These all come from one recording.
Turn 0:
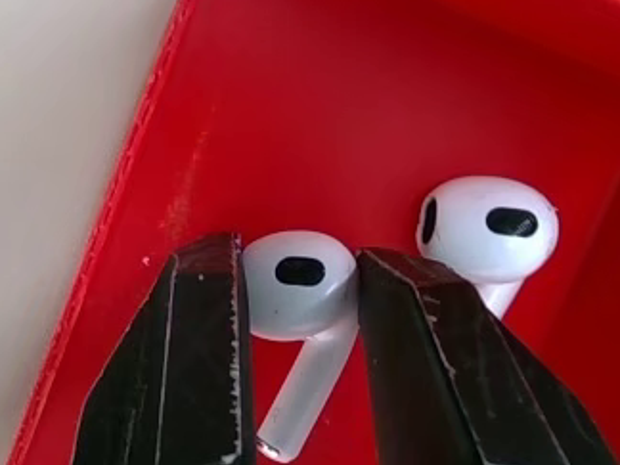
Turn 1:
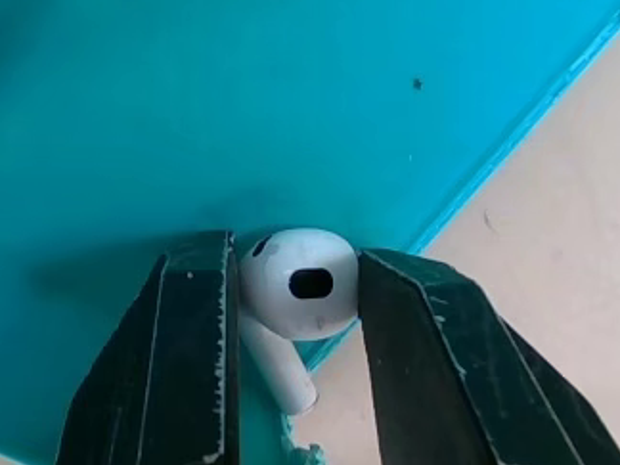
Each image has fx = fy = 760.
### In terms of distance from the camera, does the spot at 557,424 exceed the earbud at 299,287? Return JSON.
{"estimate": false}

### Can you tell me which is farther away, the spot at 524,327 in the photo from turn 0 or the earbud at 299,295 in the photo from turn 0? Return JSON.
{"estimate": "spot at 524,327 in the photo from turn 0"}

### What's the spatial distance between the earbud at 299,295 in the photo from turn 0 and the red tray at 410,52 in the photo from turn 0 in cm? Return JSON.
{"estimate_cm": 3.8}

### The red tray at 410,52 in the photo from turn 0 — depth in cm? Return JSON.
{"estimate_cm": 10.7}

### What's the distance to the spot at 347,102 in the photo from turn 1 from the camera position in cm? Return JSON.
{"estimate_cm": 9.9}

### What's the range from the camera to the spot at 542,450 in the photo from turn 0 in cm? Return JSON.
{"estimate_cm": 6.6}

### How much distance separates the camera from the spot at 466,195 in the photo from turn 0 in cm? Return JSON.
{"estimate_cm": 10.5}

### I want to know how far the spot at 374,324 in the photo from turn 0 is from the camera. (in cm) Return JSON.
{"estimate_cm": 9.6}

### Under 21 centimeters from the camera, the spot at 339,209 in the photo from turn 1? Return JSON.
{"estimate": true}

